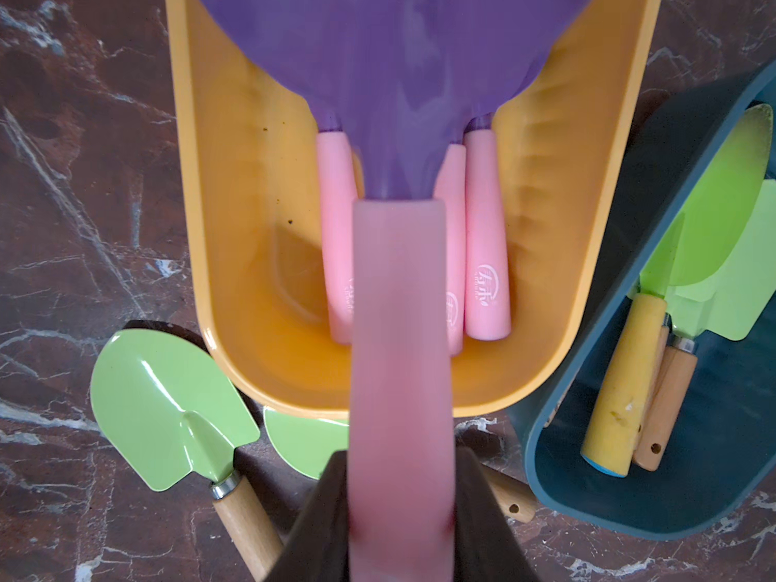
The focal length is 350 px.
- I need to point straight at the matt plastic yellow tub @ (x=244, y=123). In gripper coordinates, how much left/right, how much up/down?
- left: 2.8 inches, up: 2.9 inches
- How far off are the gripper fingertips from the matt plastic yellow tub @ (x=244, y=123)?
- 5.7 inches
